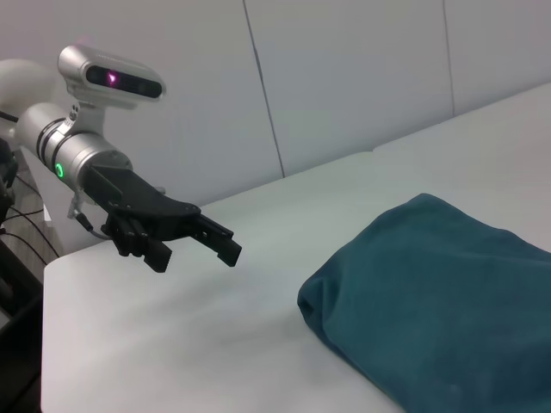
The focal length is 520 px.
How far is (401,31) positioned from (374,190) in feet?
1.198

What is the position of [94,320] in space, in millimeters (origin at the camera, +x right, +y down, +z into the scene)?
(-222, 134, 626)

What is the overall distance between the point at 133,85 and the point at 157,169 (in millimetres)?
383

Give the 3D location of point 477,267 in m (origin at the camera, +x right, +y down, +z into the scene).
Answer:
(0.199, 0.060, 0.532)

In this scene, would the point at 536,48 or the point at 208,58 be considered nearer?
the point at 208,58

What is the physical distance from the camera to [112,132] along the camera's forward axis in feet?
2.787

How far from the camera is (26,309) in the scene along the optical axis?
73.1 cm

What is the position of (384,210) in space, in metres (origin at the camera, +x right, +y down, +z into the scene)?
(0.144, 0.003, 0.726)

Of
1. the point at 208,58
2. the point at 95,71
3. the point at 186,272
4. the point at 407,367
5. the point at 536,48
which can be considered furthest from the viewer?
the point at 536,48

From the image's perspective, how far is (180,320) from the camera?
583mm

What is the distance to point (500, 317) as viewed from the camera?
18.09 inches

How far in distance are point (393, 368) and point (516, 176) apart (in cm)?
41.9

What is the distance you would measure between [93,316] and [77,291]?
0.090 meters

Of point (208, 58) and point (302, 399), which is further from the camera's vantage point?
point (208, 58)

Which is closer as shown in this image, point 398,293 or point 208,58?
point 398,293

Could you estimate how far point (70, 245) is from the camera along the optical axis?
2.847ft

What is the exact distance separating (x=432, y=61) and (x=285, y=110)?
32.0cm

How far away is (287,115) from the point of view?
0.951 m

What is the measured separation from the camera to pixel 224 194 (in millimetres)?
946

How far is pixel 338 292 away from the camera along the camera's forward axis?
549mm

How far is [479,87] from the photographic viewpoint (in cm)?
108.9

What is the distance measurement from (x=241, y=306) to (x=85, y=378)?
17.1 centimetres

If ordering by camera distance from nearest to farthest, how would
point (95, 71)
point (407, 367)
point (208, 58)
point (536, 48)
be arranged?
point (407, 367) < point (95, 71) < point (208, 58) < point (536, 48)
